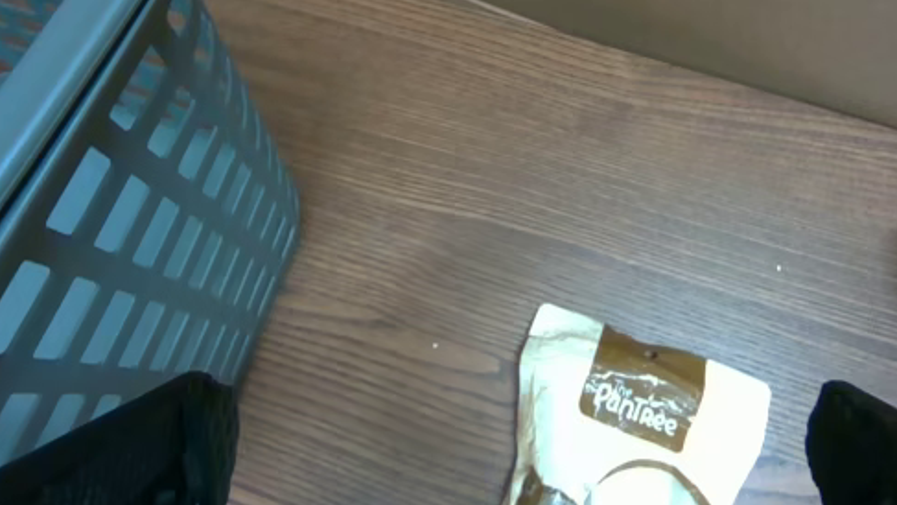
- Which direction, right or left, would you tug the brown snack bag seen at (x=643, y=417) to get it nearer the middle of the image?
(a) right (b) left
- b
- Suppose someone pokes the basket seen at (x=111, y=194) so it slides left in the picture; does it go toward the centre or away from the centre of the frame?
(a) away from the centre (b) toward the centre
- a
